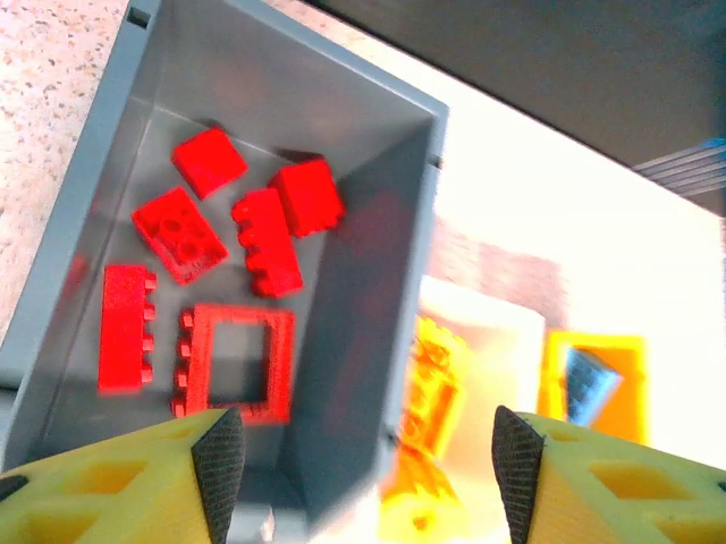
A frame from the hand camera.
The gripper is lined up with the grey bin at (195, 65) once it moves 0.090 meters to the left and 0.065 meters up.
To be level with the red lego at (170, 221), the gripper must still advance 0.163 meters.
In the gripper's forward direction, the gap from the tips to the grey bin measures 0.179 meters.
